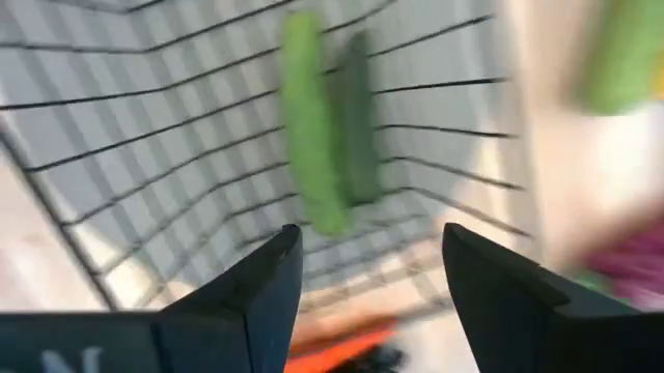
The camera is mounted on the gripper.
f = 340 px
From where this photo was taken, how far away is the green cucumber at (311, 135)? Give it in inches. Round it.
Roughly 9 inches.

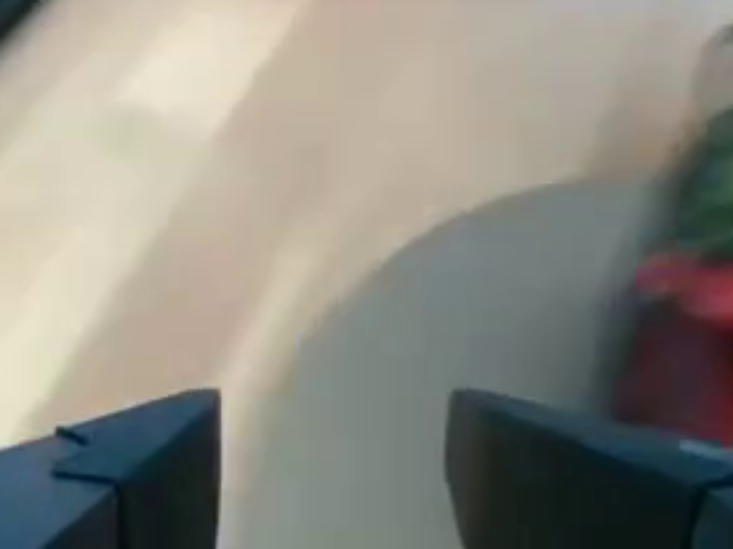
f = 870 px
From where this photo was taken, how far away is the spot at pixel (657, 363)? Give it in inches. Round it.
Roughly 11 inches.

